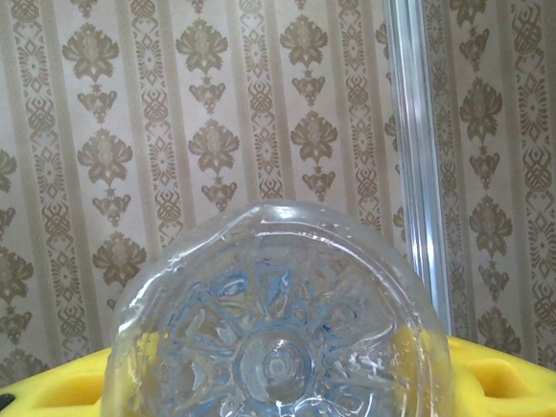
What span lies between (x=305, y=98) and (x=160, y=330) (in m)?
0.49

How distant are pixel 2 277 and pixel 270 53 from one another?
0.46 metres

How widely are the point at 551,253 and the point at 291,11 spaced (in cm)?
43.4

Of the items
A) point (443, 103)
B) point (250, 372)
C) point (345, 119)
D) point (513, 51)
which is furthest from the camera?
point (345, 119)

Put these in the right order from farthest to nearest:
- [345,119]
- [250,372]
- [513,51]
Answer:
[345,119] > [513,51] > [250,372]

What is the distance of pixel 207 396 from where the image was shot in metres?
0.07

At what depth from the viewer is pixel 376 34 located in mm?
541

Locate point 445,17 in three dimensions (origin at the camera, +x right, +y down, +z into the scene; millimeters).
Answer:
(210, -240, 465)

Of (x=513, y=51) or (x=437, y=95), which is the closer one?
(x=513, y=51)

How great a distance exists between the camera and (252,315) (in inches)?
3.04

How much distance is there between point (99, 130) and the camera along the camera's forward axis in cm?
48.5

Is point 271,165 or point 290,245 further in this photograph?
point 271,165

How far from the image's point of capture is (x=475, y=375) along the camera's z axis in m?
0.07

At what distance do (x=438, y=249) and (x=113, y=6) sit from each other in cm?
54.8

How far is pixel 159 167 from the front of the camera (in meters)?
0.50

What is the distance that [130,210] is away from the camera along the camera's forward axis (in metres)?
0.50

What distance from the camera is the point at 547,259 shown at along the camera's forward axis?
370mm

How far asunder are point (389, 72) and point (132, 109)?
366 mm

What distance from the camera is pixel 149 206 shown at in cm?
50.0

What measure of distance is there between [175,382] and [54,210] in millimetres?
494

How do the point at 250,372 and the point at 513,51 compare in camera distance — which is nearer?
the point at 250,372

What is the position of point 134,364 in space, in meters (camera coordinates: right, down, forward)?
(-0.027, 0.030, 0.071)

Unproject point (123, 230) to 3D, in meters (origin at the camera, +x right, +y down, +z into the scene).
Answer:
(-0.205, 0.029, 0.496)
